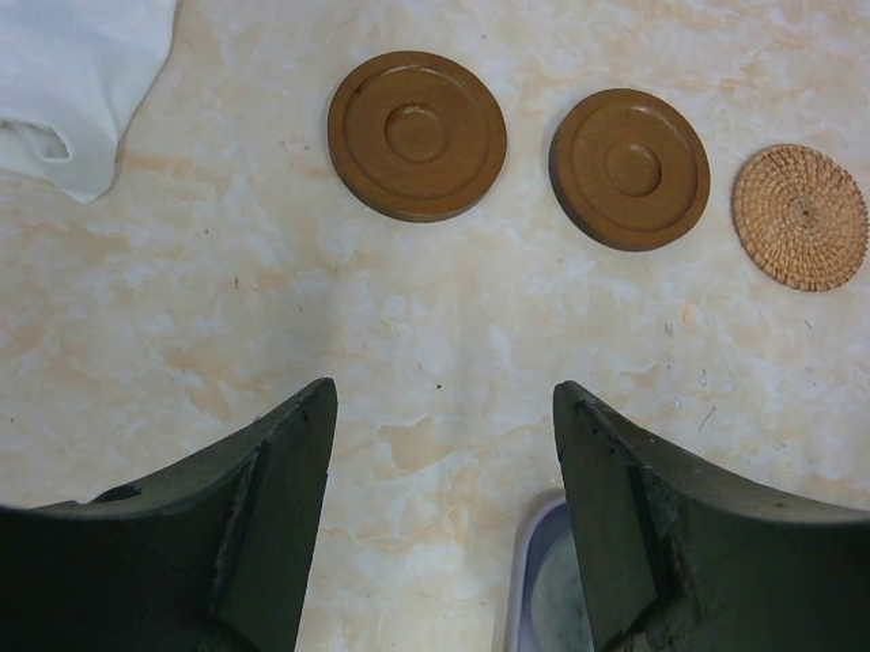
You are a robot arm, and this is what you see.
Is the ringed wooden coaster at pixel <418, 135> too wide to be grasped by fingers that can open only to 6.1 cm?
Yes
If the robot picked up the ringed wooden coaster at pixel <418, 135>, which horizontal direction would it need to carry it to reach the woven rattan disc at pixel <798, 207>?
right
Looking at this image, is the dark wooden coaster at pixel <630, 170> too wide for a gripper whose fingers open to 5 cm?
Yes
